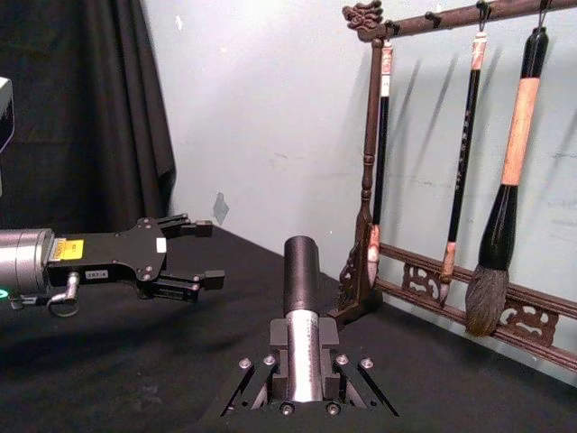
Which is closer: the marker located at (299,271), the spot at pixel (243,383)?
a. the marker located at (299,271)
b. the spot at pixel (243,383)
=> b
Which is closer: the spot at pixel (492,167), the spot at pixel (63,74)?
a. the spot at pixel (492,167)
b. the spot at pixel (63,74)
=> a
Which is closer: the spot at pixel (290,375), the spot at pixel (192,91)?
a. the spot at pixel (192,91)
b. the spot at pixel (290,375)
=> b
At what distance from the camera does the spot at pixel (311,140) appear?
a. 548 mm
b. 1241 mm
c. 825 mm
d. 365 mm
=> a
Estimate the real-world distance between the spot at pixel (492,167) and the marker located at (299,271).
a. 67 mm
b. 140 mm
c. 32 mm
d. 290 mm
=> d
